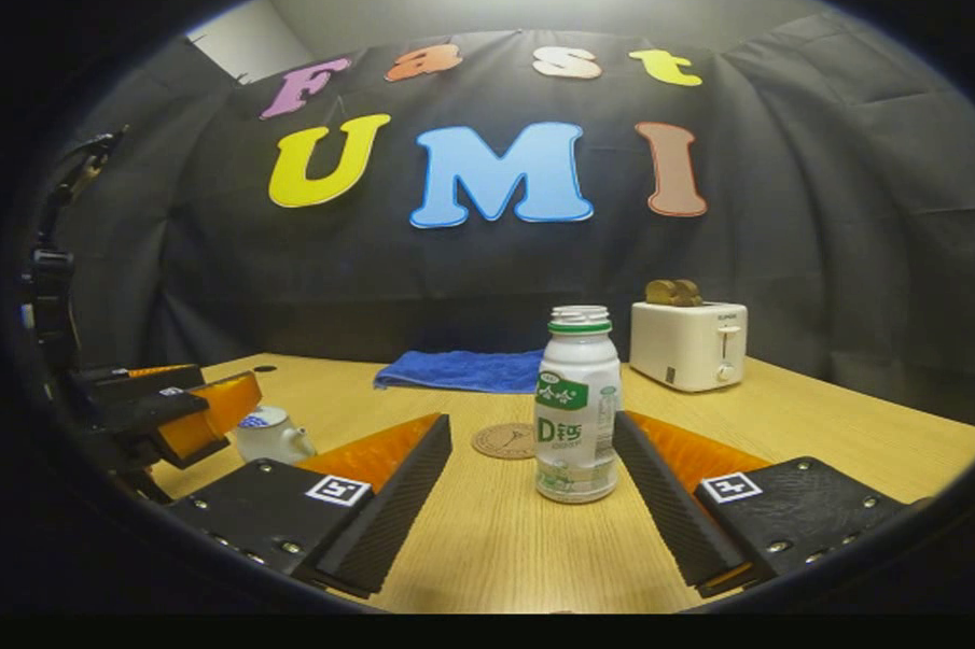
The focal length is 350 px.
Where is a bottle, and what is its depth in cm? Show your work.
Location: (577, 407)
Endpoints: (534, 404), (622, 404)
Size in pixels = 622 - 534 = 88 px
Real size ≈ 5.5 cm
Depth = focal length × real size / size in pixels = 350 × 5.5 / 88 = 21.9 cm
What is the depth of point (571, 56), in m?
0.652
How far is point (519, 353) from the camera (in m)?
0.671
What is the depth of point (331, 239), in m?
0.682
